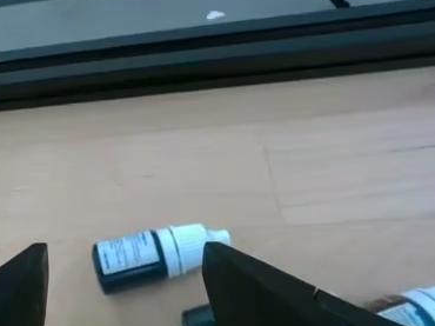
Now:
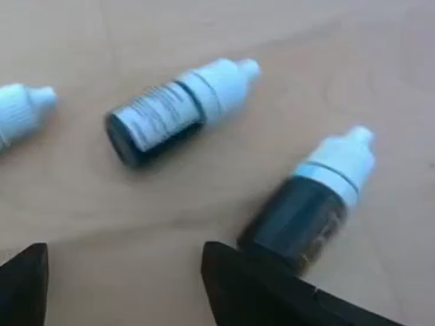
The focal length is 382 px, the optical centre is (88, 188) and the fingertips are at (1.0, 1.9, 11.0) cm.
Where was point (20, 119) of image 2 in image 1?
[199, 256]
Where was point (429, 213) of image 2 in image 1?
out of view
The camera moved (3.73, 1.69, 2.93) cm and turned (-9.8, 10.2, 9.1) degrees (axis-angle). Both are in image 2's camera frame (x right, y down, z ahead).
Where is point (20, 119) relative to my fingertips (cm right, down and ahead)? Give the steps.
Match in image 1: (199, 256)
Lens distortion: small
With the camera's turn undone = (199, 256) rotated by (9.8, -10.2, -9.1) degrees = (131, 177)
Shift in x = 131 - 20 = 111 px
Pixels from centre = 131 - 88 = 43 px
Depth = (focal length * move right - pixels from centre * move ahead) / shift = (382 * 3.73 - 43 * 2.93) / 111 = (1424.86 - 125.99) / 111 = 1298.87 / 111 = 11.7 cm
Right of the camera = (x - centre x) * depth / focal length = (20 - 88) * 11.7 / 382 = -2.1 cm
Down from the camera = (y - centre y) * depth / focal length = (119 - 188) * 11.7 / 382 = -2.1 cm
Offset = (right, down, depth) - fingertips = (-2.1, -2.1, 11.7) - (1.0, 1.9, 11.0) = (-3.1, -4.0, 0.7) cm
Between the fingers? no
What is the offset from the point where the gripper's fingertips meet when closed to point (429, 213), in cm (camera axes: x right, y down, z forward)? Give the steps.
Match in image 1: out of view, so can't triangulate
Estimated depth ≈ 11.5 cm
Right of the camera = (x - centre x) * depth / focal length = (429 - 88) * 11.5 / 382 = 10.3 cm
Down from the camera = (y - centre y) * depth / focal length = (213 - 188) * 11.5 / 382 = 0.8 cm
Offset = (right, down, depth) - fingertips = (10.3, 0.8, 11.5) - (1.0, 1.9, 11.0) = (9.3, -1.1, 0.5) cm
Between the fingers? no
